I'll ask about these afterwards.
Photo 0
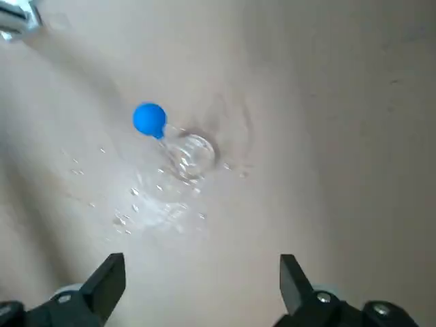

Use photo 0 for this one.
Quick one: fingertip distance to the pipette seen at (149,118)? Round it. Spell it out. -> sixteen centimetres
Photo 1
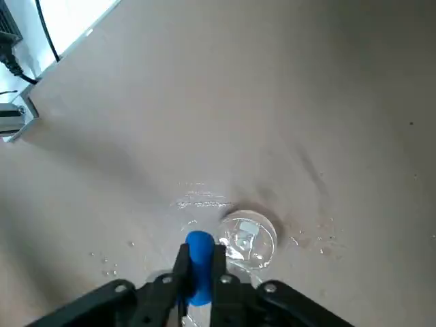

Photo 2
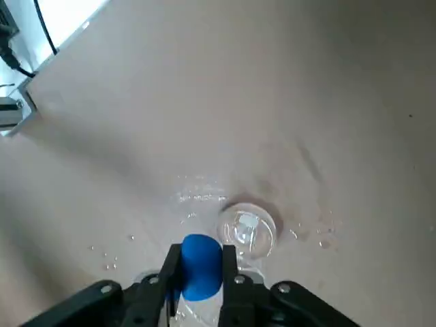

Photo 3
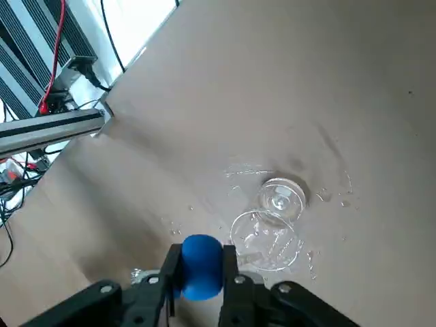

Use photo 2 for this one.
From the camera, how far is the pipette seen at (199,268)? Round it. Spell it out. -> thirteen centimetres
